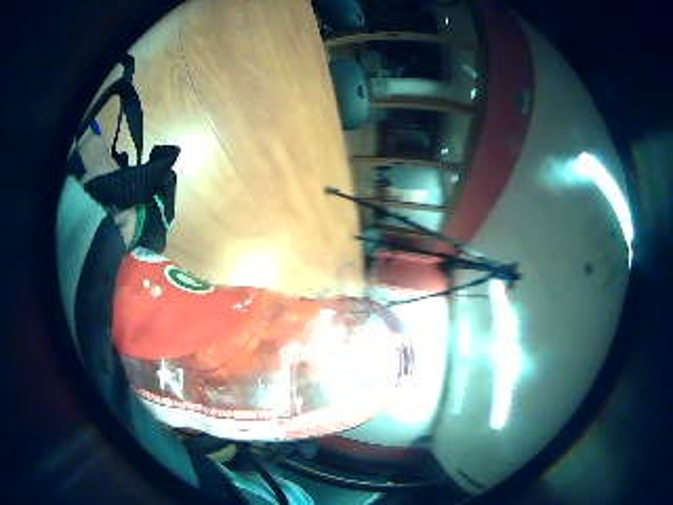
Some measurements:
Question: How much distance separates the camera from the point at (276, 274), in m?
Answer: 0.372 m

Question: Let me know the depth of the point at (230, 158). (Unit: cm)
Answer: 21.9 cm

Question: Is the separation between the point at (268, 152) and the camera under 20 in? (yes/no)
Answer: yes

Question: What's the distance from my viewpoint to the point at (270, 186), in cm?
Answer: 32.6 cm

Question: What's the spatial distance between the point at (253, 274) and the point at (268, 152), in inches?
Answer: 10.5 in

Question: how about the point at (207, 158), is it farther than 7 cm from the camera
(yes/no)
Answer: yes

